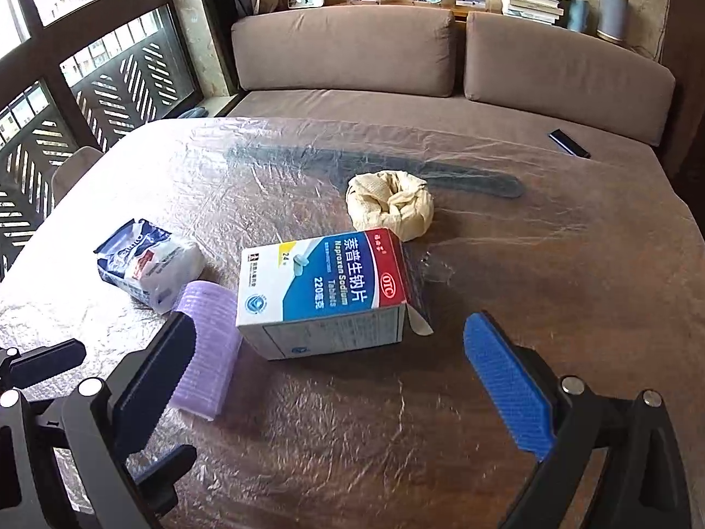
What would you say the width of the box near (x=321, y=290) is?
7.8 cm
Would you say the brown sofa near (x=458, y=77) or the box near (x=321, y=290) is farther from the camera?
the brown sofa
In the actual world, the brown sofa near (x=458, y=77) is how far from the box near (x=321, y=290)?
131.6 cm
